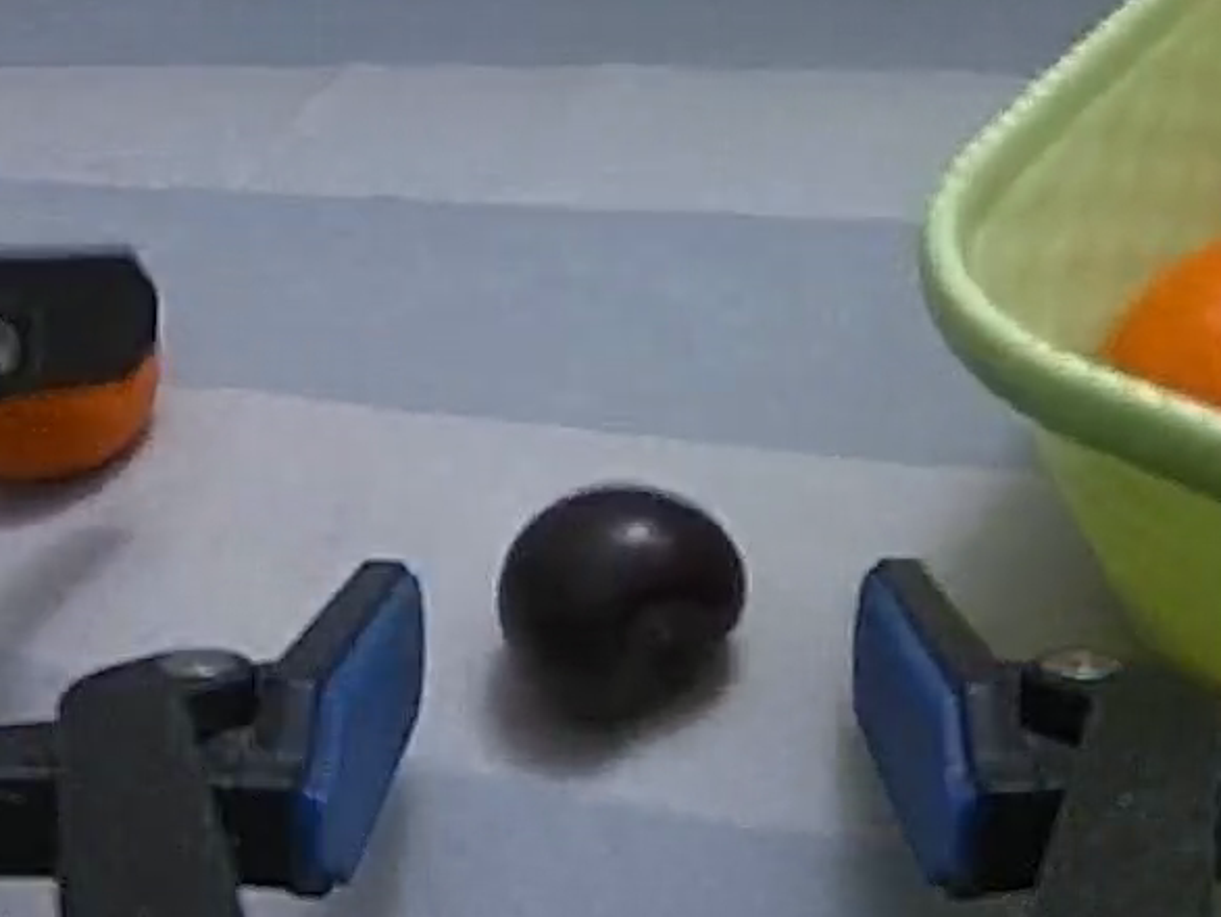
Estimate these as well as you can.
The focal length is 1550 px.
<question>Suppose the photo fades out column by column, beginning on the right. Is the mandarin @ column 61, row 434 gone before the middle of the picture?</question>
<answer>no</answer>
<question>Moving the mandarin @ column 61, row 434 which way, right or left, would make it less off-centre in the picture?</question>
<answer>right</answer>
